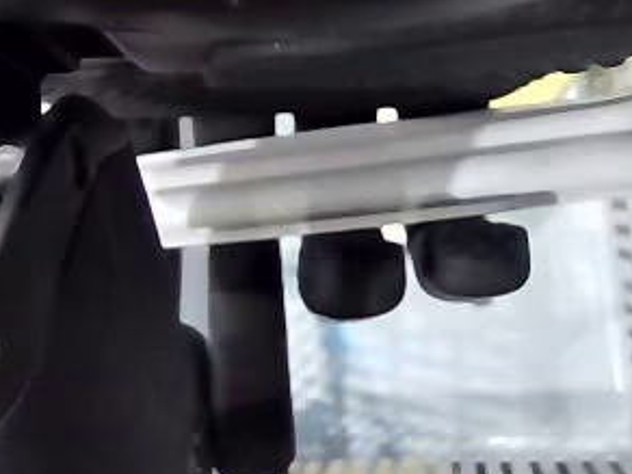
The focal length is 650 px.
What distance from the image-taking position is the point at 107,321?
0.07 metres

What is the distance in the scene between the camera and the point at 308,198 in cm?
10.4

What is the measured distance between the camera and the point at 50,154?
0.06 m

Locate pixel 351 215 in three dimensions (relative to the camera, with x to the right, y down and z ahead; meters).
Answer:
(0.005, -0.003, 0.104)

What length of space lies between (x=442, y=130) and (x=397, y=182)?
1.0cm

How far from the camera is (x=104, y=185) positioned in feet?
0.22

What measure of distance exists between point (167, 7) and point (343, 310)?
0.296 ft

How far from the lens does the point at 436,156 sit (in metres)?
0.10

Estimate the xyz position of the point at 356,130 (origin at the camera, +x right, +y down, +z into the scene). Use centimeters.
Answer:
(0.6, -1.6, 10.1)

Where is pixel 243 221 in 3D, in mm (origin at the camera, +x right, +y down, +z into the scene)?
(-12, -2, 107)

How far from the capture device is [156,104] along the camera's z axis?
87 mm

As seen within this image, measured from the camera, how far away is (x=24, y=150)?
0.06m

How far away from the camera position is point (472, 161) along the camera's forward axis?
0.330 ft

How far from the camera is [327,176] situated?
4.05 inches

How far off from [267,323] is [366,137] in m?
0.04

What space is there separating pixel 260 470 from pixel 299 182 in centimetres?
5.9
